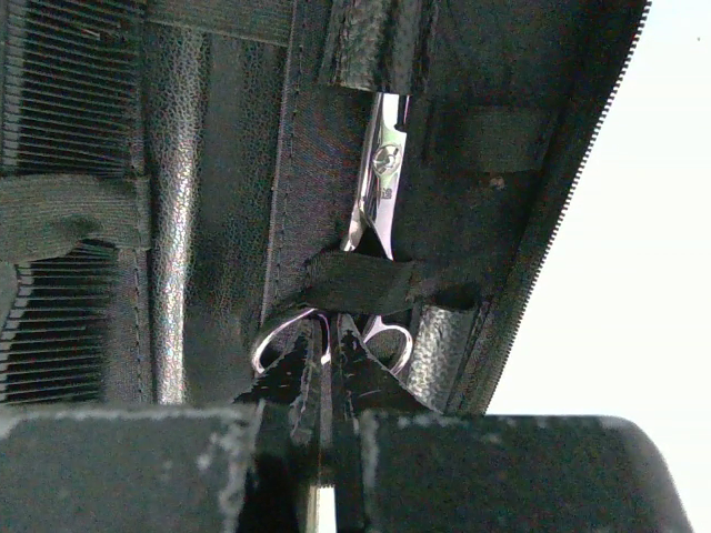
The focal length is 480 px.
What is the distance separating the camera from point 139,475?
0.102ft

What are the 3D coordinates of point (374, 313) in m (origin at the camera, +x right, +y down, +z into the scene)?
(0.006, 0.015, 0.153)

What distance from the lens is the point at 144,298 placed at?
4.79 inches

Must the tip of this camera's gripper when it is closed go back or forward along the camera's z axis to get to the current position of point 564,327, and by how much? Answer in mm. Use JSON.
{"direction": "forward", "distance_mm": 69}

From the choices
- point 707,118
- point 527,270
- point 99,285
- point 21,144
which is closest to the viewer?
point 21,144

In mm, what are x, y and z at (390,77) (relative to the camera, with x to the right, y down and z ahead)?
(8, -47, 119)

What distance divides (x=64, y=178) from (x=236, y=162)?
0.123 feet

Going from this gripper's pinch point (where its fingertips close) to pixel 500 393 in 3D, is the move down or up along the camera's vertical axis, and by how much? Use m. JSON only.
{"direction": "down", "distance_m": 0.041}

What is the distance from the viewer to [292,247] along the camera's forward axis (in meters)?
0.13

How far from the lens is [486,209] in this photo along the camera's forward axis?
0.15 m

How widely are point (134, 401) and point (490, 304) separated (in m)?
0.12

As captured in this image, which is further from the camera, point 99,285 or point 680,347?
point 680,347

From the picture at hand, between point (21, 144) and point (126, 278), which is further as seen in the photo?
point (126, 278)

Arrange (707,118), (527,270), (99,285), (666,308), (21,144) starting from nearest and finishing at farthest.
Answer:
(21,144) → (99,285) → (527,270) → (707,118) → (666,308)

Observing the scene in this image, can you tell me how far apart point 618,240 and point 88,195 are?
19.7 centimetres

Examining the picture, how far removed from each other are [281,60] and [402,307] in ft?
0.28

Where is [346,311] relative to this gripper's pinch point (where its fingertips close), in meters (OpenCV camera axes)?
(0.006, -0.004, 0.001)

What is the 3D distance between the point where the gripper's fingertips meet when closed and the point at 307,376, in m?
0.06

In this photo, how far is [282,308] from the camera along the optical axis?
0.474 feet

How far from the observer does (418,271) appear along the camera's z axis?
15.3cm

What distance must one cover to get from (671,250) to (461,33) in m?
0.16

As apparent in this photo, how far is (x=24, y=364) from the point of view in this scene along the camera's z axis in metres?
0.11

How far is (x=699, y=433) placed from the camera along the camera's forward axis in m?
0.34

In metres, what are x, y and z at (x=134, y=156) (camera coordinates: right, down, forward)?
(-0.050, -0.025, 0.105)

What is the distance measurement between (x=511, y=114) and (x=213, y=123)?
84 mm

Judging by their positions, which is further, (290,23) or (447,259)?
(447,259)

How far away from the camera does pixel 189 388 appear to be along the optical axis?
141 millimetres
